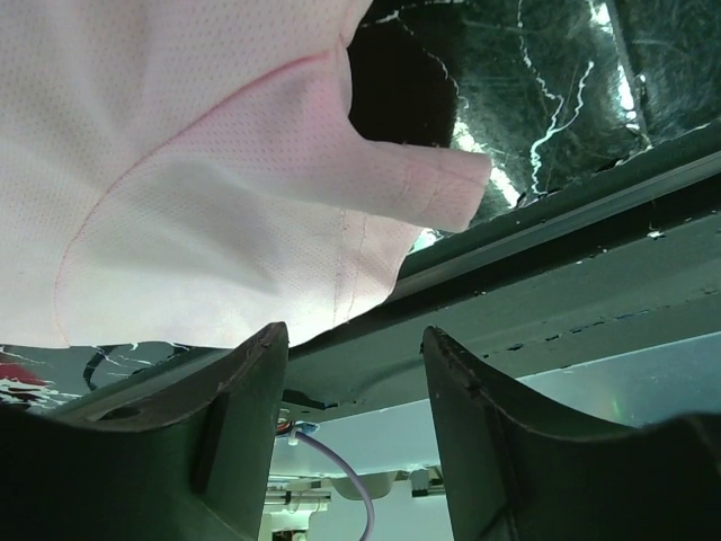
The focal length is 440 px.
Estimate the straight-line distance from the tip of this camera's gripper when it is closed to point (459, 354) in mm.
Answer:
41

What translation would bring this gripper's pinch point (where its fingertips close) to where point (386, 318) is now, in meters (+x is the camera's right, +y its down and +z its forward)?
(0.013, 0.000, 0.049)

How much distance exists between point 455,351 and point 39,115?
11.2cm

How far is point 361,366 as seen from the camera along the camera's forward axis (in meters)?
0.25

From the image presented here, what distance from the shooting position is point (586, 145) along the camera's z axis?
11.0cm

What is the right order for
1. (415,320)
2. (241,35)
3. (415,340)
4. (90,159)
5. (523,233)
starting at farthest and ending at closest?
(415,340), (415,320), (523,233), (90,159), (241,35)

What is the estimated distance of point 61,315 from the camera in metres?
0.17

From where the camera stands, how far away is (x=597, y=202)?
133 millimetres

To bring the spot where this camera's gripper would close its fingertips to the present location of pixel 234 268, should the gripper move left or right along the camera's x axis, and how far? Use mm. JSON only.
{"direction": "left", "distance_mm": 42}

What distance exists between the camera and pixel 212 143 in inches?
3.48

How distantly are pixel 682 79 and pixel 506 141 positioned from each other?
38mm

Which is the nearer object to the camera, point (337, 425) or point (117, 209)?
point (117, 209)

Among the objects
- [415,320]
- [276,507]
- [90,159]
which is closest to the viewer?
[90,159]

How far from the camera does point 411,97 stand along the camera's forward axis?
0.10 m

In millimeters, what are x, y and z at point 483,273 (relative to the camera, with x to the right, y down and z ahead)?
(46, -1, 168)

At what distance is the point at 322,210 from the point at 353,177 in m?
0.05

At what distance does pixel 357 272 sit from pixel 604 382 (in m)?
0.24

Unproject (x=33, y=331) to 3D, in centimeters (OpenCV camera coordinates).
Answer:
(-13.4, 2.3, 17.7)

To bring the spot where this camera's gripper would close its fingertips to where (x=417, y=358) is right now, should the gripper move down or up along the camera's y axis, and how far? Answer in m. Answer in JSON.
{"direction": "down", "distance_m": 0.027}

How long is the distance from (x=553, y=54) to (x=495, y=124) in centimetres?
1.9

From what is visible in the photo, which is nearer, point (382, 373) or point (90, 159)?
point (90, 159)

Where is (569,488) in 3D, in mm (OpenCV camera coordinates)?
(25, 26, 52)

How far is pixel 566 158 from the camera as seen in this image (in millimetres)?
114

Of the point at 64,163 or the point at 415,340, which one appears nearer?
the point at 64,163

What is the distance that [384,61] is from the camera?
0.09 meters

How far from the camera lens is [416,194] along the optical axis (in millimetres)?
81

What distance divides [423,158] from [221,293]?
0.11m
